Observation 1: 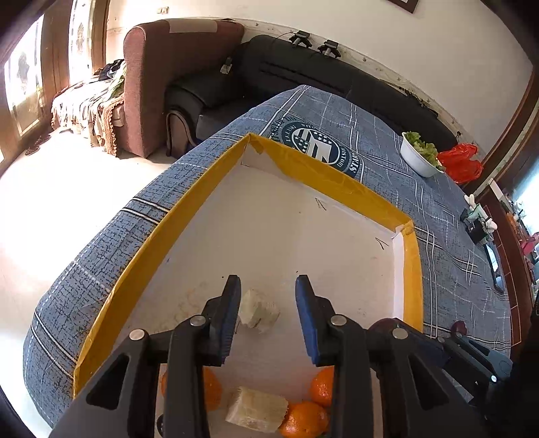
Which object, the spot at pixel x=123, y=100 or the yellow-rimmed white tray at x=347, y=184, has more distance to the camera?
The spot at pixel x=123, y=100
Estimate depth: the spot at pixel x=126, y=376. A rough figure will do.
Around 4 cm
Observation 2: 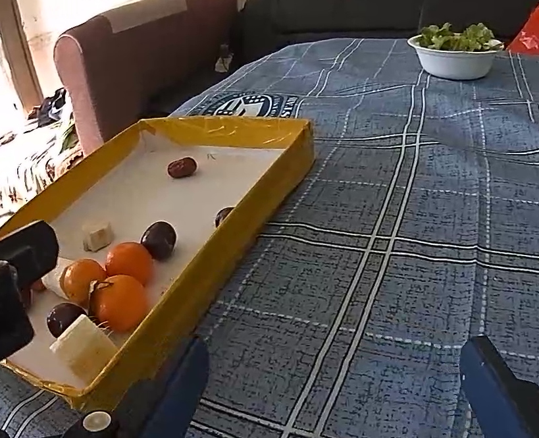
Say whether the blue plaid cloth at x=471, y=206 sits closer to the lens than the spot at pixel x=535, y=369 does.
No
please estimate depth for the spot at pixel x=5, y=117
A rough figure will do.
Around 274 cm
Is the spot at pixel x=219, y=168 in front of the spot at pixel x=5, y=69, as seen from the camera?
Yes
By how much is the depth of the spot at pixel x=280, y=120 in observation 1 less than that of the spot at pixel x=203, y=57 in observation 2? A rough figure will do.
140 cm
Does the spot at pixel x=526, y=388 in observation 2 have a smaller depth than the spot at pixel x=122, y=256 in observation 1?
Yes
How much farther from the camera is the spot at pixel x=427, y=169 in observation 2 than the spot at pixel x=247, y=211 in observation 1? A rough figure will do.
15 cm
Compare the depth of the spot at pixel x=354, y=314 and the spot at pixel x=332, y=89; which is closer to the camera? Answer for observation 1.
The spot at pixel x=354, y=314
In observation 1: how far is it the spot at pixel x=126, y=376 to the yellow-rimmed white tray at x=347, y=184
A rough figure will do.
Around 25 cm
